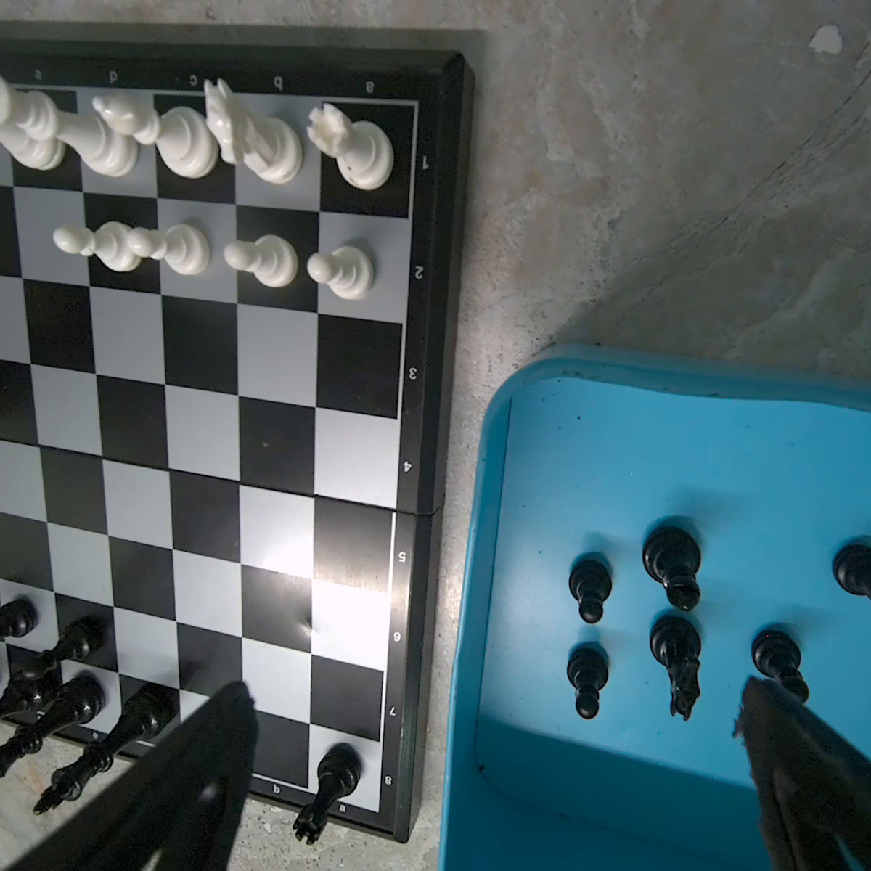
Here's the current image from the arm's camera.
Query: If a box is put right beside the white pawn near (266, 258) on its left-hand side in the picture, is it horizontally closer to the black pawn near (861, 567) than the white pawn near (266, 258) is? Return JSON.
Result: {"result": "no"}
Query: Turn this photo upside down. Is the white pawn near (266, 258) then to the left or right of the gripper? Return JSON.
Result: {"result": "right"}
